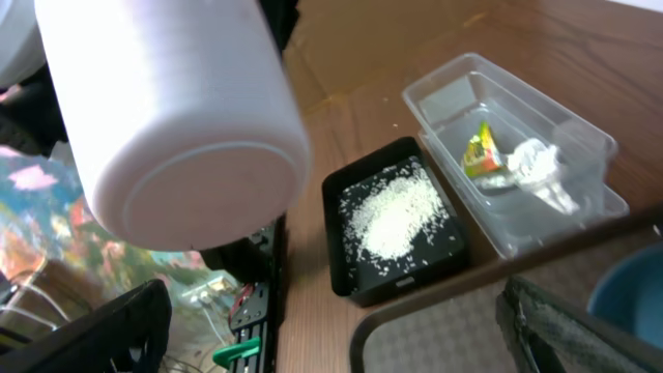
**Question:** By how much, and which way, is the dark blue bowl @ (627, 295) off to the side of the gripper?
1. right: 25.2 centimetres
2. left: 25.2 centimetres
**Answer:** 1

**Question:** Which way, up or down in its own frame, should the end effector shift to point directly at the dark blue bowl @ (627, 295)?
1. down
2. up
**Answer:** 1

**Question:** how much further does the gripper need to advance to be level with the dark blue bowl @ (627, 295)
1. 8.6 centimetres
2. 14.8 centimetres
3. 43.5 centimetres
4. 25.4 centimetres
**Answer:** 2

